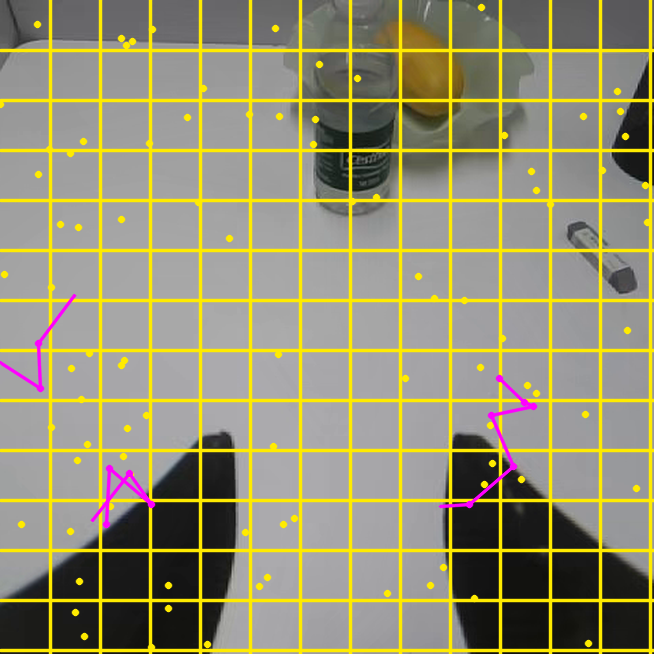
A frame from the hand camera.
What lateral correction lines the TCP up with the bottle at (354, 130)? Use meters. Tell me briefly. Best guess: 0.016 metres to the right.
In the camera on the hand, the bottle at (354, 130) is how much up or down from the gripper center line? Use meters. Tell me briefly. Should be 0.018 metres up.
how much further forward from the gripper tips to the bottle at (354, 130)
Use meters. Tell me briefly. 0.375 metres more.
